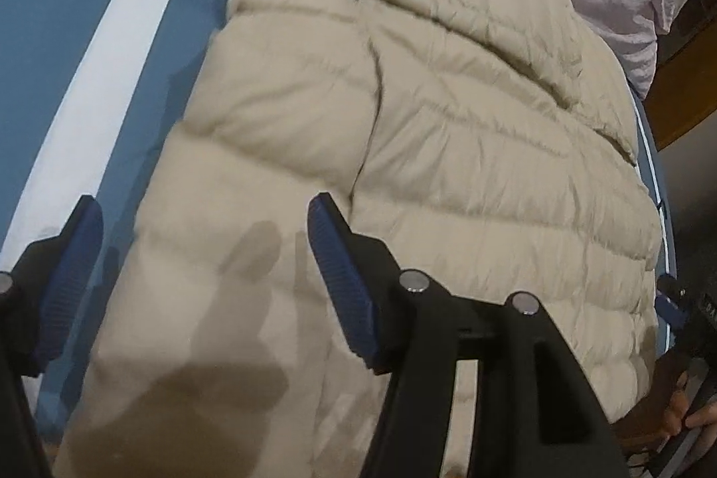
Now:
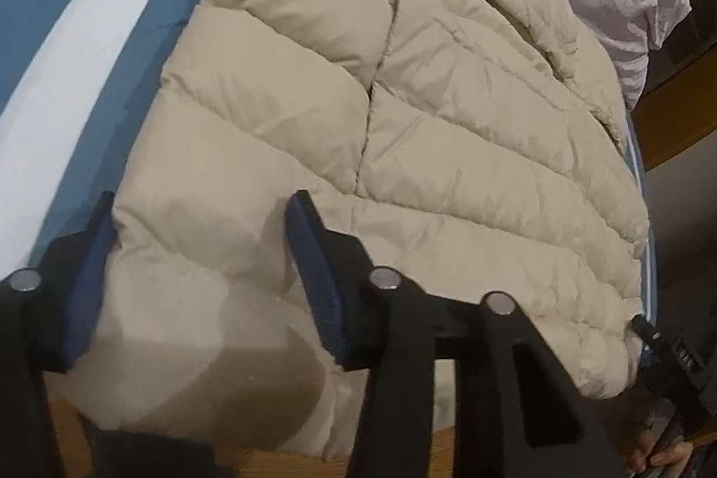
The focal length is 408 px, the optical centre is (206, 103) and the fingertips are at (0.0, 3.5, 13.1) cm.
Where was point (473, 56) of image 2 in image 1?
[466, 128]
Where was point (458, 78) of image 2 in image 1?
[447, 162]
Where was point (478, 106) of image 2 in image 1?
[469, 185]
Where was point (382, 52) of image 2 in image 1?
[363, 158]
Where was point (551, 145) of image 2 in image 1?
[550, 201]
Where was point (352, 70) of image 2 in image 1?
[331, 183]
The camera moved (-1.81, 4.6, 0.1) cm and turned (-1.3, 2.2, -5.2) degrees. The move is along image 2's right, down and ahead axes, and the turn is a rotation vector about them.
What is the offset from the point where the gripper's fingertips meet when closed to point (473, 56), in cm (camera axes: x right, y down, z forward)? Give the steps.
Match in image 1: (466, 128)
Lens distortion: too large to triangulate
Estimated depth: about 18.6 cm
Right of the camera: about 14.5 cm
Down from the camera: about -2.6 cm
Offset = (right, down, depth) - fingertips = (14.5, -2.6, 18.6) - (0.0, 3.5, 13.1) = (14.5, -6.1, 5.5) cm
If I closed now, would that point be between the fingertips? no
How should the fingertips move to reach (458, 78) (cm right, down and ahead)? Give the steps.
Match in image 1: (447, 162)
Lens distortion: too large to triangulate
Estimated depth: about 17.2 cm
Right of the camera: about 12.3 cm
Down from the camera: about -1.2 cm
Offset = (right, down, depth) - fingertips = (12.3, -1.2, 17.2) - (0.0, 3.5, 13.1) = (12.3, -4.7, 4.1) cm
If I closed now, would that point be between the fingertips? no
